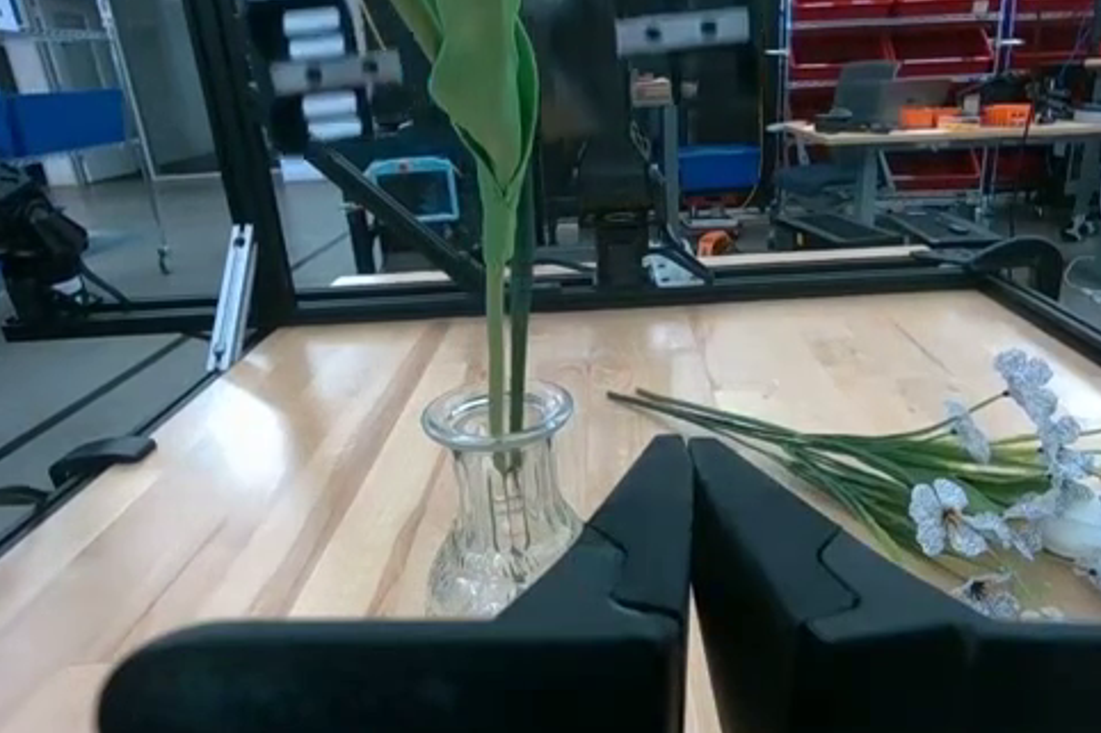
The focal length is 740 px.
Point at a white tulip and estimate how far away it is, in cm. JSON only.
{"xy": [1083, 530], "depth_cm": 34.2}
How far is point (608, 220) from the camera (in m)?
0.73
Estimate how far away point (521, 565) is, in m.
0.25
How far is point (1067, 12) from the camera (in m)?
3.52
